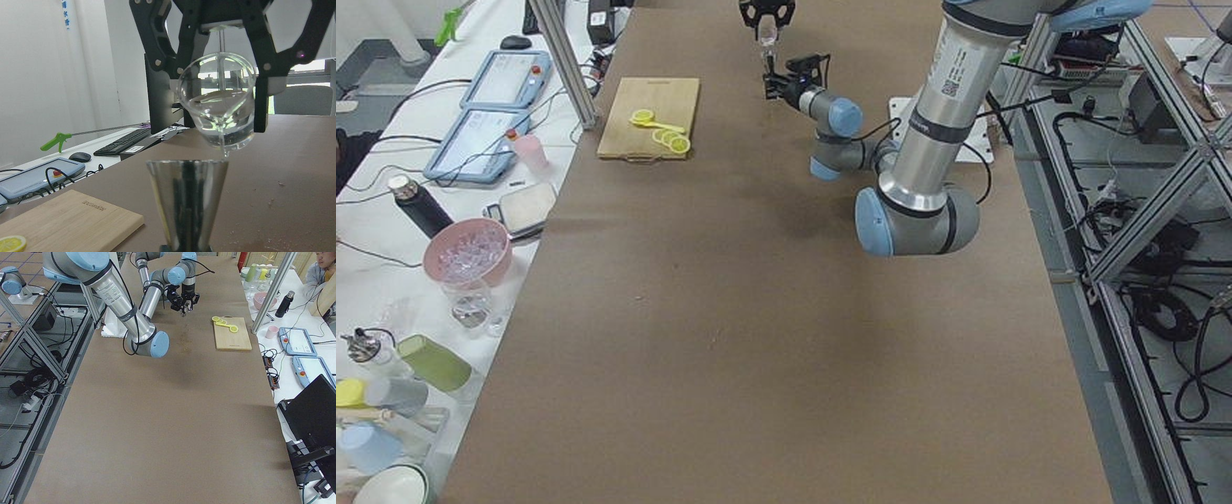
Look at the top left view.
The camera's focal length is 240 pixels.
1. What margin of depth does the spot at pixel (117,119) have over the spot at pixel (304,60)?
2.386m.
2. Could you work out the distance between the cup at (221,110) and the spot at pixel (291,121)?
1.062m.
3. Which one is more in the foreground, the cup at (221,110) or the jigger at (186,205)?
The jigger.
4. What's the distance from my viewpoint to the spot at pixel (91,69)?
2.532m.
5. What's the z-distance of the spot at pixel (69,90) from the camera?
2.722m.
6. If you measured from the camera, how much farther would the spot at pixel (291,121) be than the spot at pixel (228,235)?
0.681m.
